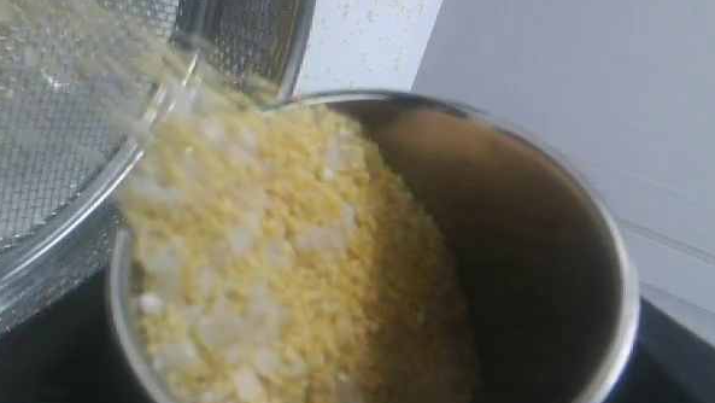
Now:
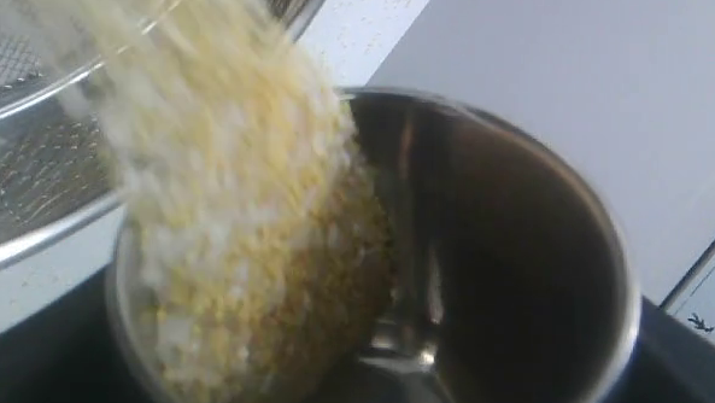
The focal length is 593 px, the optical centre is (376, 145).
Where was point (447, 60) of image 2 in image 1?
[495, 41]
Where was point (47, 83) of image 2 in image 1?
[88, 210]
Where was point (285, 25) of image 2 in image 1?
[278, 86]
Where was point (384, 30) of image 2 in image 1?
[406, 42]
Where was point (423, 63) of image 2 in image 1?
[472, 51]
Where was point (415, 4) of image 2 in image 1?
[429, 6]
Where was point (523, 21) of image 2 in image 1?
out of view
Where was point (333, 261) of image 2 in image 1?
moved
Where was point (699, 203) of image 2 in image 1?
out of view
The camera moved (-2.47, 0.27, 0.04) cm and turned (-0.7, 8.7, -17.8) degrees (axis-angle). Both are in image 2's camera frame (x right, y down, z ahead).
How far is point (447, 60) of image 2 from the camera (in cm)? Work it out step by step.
Match in image 1: (495, 41)
Lens distortion: small
Corrected for the turn = (495, 41) rotated by (0.7, -8.7, 17.8) degrees = (431, 63)
Parallax in x = 431 − 447 = -16 px
Pixels from centre = 431 − 376 = 55 px
Depth = (focal length × move right − pixels from centre × move ahead) ÷ parallax = (593 × (-2.47) − 55 × 0.04) ÷ (-16) = (-1464.71 − 2.2) ÷ (-16) = -1466.91 ÷ (-16) = 91.7 cm
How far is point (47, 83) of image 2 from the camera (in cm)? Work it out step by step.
Match in image 1: (88, 210)
Lens distortion: small
Corrected for the turn = (88, 210) rotated by (0.7, -8.7, 17.8) degrees = (-37, 94)
Parallax in x = -37 − 47 = -84 px
Pixels from centre = -37 − 376 = -413 px
Depth = (focal length × move right − pixels from centre × move ahead) ÷ parallax = (593 × (-2.47) − (-413) × 0.04) ÷ (-84) = (-1464.71 − (-16.52)) ÷ (-84) = -1448.19 ÷ (-84) = 17.2 cm
